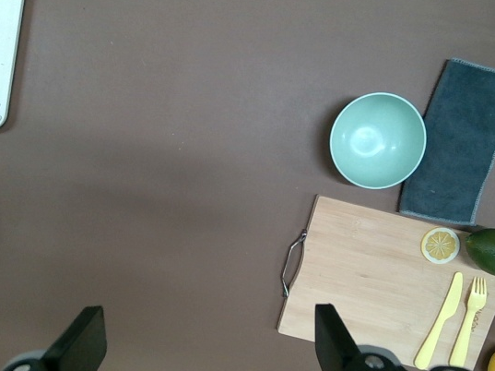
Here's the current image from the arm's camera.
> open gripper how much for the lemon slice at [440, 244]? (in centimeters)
5.8 cm
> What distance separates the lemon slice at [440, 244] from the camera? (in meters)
0.550 m
